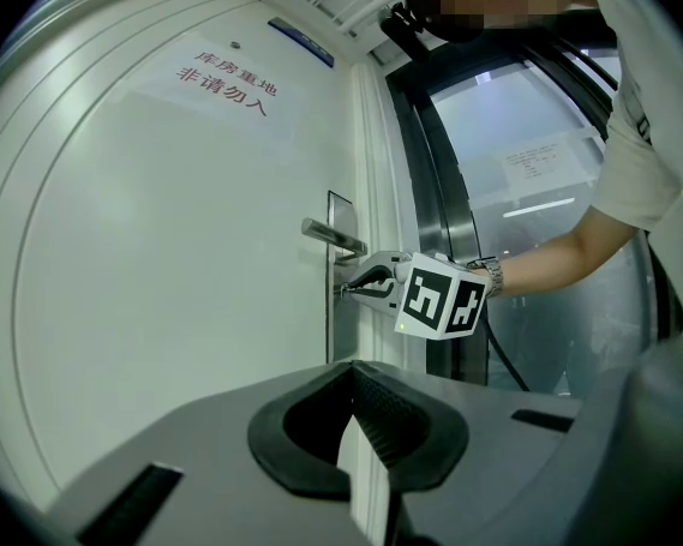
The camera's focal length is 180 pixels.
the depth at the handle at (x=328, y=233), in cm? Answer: 24 cm.
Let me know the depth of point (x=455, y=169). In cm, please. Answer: 62 cm.
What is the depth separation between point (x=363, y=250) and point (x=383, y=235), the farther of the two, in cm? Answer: 10 cm.
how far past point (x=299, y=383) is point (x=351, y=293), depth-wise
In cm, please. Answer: 22 cm.
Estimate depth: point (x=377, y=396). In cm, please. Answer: 8 cm.
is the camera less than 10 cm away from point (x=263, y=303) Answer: No.
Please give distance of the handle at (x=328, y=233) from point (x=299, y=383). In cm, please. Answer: 20 cm.
